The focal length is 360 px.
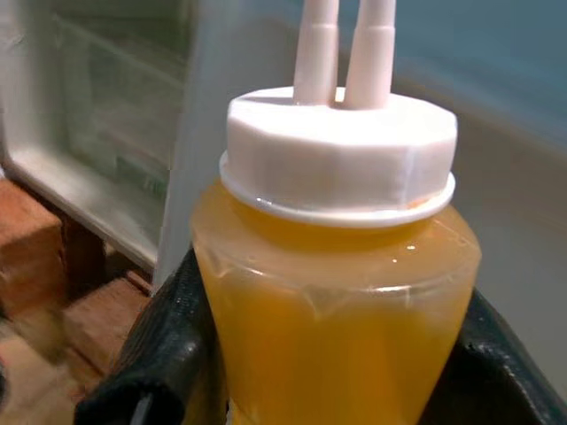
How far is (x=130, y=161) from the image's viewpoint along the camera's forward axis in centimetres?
57.8

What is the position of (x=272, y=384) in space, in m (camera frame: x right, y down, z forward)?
(-0.002, 0.030, 0.060)

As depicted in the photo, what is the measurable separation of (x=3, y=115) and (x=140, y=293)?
36.5 cm

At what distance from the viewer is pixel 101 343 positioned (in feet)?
1.41

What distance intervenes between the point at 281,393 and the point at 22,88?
67.8 cm

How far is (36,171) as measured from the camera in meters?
0.56

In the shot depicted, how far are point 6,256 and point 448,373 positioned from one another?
2.202 feet

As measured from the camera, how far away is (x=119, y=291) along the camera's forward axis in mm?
491

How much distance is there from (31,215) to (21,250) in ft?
0.21

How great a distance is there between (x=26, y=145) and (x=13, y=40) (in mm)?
163

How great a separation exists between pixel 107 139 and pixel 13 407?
421 millimetres

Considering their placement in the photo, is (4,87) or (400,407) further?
(4,87)

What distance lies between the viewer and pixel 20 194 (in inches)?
22.33

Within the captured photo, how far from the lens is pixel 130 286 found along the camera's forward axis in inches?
19.76

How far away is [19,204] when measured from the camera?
553 mm

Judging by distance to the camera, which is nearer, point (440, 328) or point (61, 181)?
point (440, 328)

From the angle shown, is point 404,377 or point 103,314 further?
point 103,314

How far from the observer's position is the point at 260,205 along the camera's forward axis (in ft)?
0.19

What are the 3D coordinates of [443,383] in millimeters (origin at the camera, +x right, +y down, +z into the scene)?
(27, 30, 60)

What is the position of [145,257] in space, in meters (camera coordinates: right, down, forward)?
(-0.194, 0.069, 0.499)

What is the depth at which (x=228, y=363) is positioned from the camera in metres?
0.07
